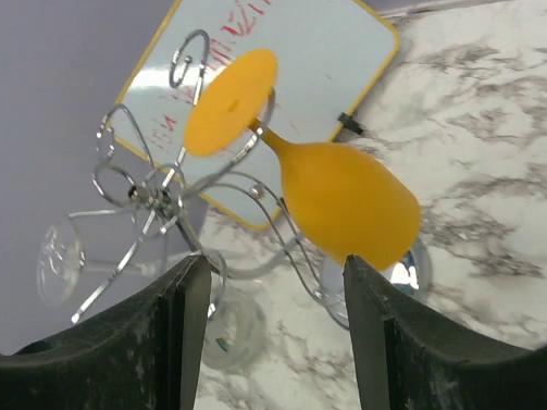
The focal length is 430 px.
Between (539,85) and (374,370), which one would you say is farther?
(539,85)

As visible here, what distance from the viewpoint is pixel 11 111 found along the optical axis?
605mm

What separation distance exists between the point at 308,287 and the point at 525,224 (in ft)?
0.934

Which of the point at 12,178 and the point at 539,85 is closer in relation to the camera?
the point at 539,85

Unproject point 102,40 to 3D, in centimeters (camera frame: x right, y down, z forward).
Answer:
(-26.6, -25.6, 67.5)

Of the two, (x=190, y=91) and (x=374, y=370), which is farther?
(x=190, y=91)

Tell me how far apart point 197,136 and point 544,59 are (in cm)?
43.2

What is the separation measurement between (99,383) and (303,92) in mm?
569

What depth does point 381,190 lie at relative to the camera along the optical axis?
0.291 meters

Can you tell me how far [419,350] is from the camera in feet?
0.221

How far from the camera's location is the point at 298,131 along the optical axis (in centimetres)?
61.2

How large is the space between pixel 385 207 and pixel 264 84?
0.124 m

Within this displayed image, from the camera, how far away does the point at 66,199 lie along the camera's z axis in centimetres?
67.1

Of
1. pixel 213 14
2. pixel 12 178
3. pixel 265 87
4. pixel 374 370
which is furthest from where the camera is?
pixel 12 178

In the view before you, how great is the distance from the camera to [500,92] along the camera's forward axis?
491mm

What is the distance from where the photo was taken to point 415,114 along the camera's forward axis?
0.560 meters

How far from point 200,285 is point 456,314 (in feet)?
1.310

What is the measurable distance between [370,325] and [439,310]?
41.3 cm

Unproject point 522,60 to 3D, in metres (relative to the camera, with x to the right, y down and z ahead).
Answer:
(0.293, -0.170, 0.486)

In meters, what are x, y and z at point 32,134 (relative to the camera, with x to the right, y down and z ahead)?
(-0.348, -0.102, 0.627)

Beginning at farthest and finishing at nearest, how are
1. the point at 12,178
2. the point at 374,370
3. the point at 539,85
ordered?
the point at 12,178
the point at 539,85
the point at 374,370

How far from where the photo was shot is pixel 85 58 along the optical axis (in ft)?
2.171

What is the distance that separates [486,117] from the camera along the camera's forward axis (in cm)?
49.4
